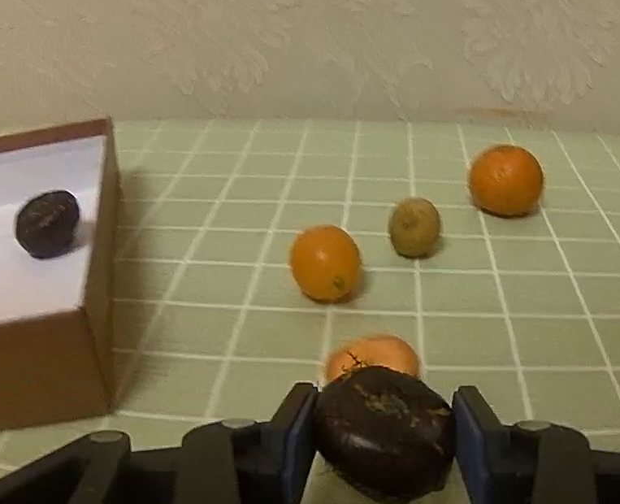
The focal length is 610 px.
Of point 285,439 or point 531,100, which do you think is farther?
point 531,100

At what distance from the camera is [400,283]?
0.908 feet

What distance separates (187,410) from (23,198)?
0.754ft

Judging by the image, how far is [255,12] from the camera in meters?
0.461

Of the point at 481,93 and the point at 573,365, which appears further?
the point at 481,93

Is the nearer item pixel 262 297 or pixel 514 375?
pixel 514 375

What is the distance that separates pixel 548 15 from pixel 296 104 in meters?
0.220

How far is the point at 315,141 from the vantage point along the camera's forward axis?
425 millimetres

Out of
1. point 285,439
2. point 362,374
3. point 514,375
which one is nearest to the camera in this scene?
point 285,439

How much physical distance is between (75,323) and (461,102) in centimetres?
38.2

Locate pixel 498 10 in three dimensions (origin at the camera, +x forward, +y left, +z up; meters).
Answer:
(0.434, -0.144, 0.192)

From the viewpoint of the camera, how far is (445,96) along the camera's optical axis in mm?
476

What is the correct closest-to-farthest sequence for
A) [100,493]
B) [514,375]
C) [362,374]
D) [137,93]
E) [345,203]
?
[100,493] → [362,374] → [514,375] → [345,203] → [137,93]

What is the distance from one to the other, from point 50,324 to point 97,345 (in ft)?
0.061

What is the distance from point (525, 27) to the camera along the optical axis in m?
0.438

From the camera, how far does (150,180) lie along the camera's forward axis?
0.385 metres

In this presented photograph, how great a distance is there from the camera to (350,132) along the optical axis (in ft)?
1.434

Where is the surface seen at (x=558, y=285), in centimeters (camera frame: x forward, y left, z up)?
(26.9, -11.7, -1.6)

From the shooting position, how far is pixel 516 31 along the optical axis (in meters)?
0.441

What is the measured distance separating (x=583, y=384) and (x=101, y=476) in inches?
7.34

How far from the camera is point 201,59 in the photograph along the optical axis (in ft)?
1.590

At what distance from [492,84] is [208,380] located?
35.7cm

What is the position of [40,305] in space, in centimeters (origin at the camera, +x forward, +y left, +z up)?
(26.7, 12.9, -2.5)
